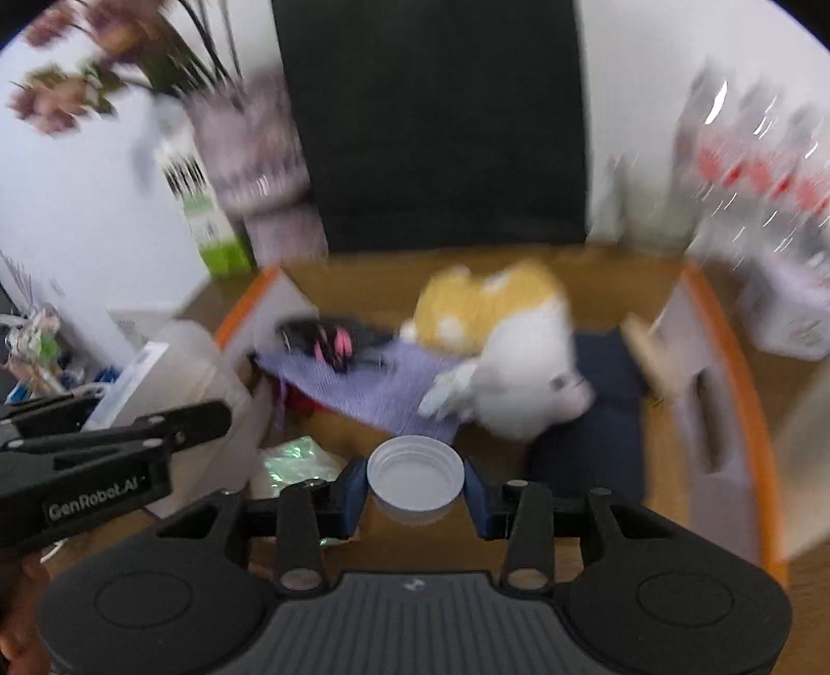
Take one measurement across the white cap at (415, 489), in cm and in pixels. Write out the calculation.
Real span ≈ 3.2 cm
Edges: (415, 435), (415, 525)
Apparent span = 525 − 435 = 90 px
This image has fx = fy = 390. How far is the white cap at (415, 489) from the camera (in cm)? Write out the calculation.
Depth = focal length × real span / apparent span = 390 × 3.2 / 90 = 13.9 cm
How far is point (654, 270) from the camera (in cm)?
22.8
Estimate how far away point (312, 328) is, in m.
0.233
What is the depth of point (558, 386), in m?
0.185
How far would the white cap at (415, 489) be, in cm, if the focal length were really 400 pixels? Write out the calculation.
Depth = focal length × real span / apparent span = 400 × 3.2 / 90 = 14.2 cm
